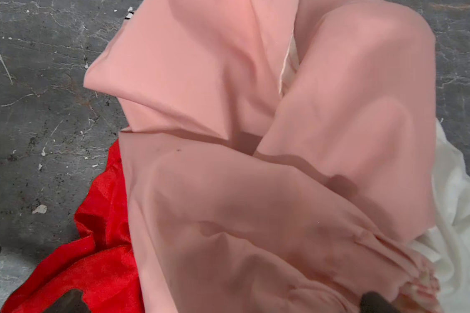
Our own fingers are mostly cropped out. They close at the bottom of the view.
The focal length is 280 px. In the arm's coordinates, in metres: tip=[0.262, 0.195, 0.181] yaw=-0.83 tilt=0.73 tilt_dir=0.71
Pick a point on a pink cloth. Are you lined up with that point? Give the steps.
Pink cloth: pixel (280, 189)
Spot straight below the gripper: (214, 252)
Error right in the picture ≈ 0.034 m
Error up in the picture ≈ 0.040 m
Picture right, in the arm's axes = (cos(yaw), sin(yaw)) = (cos(-0.83), sin(-0.83)) = (0.675, -0.738)
Picture up, in the arm's axes = (-sin(yaw), cos(yaw)) = (0.738, 0.675)
Move = error right · picture right + error up · picture up = 0.034 · (0.675, -0.738) + 0.040 · (0.738, 0.675) = (0.052, 0.002) m
New position = tip + move = (0.262, 0.195) + (0.052, 0.002) = (0.314, 0.197) m
Distance to move = √(0.052² + 0.002²) = 0.052 m
Lined up (within 0.02 m)? 0.052 ≥ 0.02, so no
